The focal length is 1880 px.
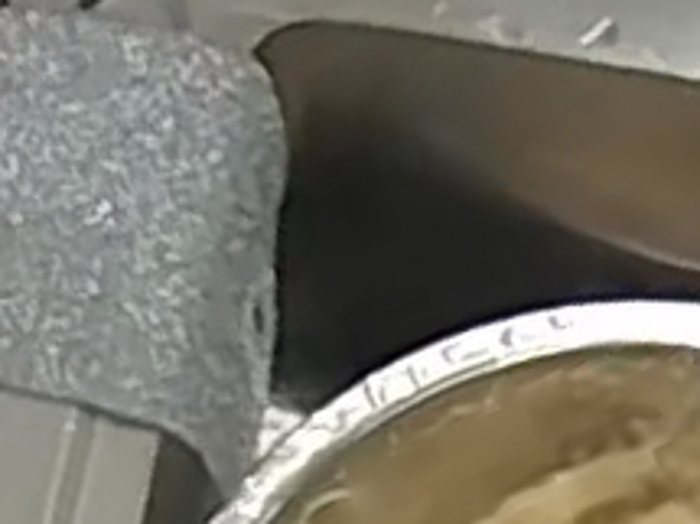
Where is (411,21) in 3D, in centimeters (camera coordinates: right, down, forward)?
(1.3, -5.3, 41.1)

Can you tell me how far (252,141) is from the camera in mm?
403

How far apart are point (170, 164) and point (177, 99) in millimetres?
15

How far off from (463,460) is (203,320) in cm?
15.2

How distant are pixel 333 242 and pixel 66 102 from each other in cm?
13.7

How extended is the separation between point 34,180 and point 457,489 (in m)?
0.18

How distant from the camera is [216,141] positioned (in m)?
0.39

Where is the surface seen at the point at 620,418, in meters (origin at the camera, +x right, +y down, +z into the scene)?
(0.072, 0.042, 0.501)

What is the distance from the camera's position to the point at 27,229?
1.233ft

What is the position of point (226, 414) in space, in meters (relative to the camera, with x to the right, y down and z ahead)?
(-0.025, 0.031, 0.384)

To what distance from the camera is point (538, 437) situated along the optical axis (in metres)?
0.51

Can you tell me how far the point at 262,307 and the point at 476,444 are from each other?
120 millimetres

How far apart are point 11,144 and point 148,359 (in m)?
0.06

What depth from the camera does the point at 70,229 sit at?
377 millimetres

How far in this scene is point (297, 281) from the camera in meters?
0.52

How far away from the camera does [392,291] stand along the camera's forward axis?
0.51 metres

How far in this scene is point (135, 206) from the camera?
38.2cm

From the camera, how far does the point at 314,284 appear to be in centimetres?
52.0
